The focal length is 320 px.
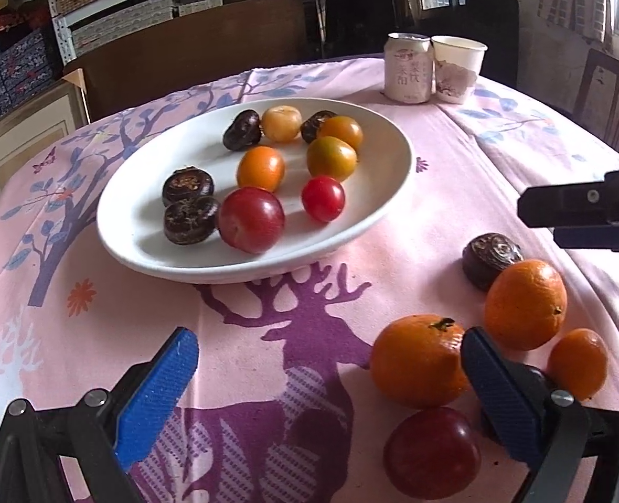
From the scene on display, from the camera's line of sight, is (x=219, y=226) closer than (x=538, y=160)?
Yes

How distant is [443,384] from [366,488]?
0.06m

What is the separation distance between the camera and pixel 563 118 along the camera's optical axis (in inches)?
12.13

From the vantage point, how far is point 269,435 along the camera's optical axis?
0.13 meters

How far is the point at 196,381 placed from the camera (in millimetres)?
152

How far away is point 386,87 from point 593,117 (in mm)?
1008

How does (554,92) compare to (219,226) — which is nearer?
(219,226)

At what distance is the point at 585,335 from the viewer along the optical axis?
0.357 ft

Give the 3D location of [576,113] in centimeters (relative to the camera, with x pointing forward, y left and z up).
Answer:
(57.3, -69.8, 36.0)

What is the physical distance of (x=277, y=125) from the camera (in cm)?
28.5

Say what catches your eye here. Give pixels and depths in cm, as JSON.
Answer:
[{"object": "paper cup", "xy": [459, 67], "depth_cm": 32.0}, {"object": "drink can", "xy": [405, 67], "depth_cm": 33.5}, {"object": "pink tablecloth", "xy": [465, 190], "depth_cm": 23.8}]

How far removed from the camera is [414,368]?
11.3 cm

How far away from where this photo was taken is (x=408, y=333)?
0.397ft

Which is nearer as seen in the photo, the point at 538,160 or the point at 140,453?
the point at 140,453

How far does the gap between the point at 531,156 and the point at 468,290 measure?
199 mm

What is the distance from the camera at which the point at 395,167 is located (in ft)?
0.75

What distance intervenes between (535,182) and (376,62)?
0.40m

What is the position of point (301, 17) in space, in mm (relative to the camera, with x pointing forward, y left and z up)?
(909, 41, 813)
